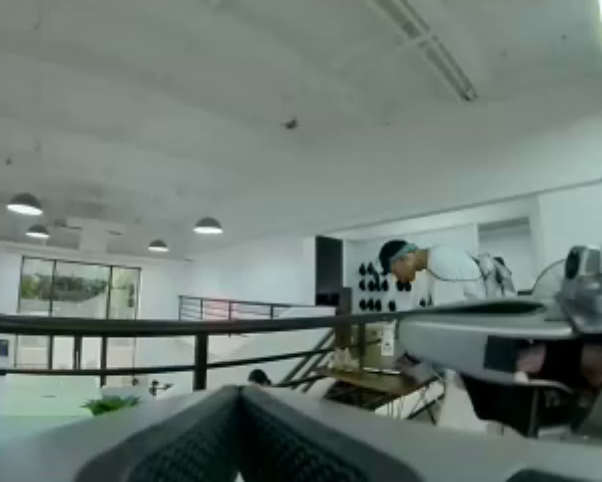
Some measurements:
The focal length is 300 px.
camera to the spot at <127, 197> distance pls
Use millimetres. 6143mm.
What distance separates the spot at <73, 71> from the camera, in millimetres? 2622mm.
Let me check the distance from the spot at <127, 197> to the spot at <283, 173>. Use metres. 3.70m.
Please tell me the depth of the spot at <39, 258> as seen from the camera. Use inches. 215in.
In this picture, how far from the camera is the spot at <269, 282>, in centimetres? 611cm.
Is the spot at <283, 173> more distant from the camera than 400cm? Yes.
